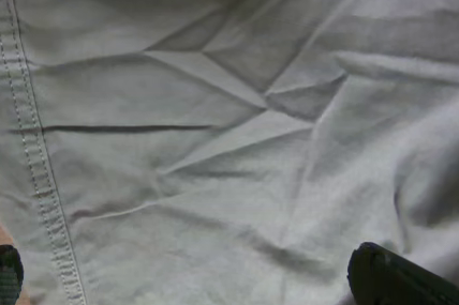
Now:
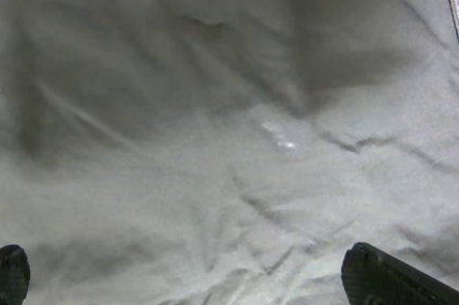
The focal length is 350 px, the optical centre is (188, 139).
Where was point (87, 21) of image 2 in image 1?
out of view
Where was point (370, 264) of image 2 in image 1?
on the gripper
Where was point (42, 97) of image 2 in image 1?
out of view
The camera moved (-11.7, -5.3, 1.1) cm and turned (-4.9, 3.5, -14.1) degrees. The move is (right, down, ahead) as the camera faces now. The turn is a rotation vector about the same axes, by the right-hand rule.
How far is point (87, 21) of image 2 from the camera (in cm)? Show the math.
Same point in image 1: out of view, so can't triangulate
Estimated depth: about 12.8 cm
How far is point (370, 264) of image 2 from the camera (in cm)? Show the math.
Same point in image 1: it moves with the camera, so can't triangulate
Estimated depth: about 8.3 cm
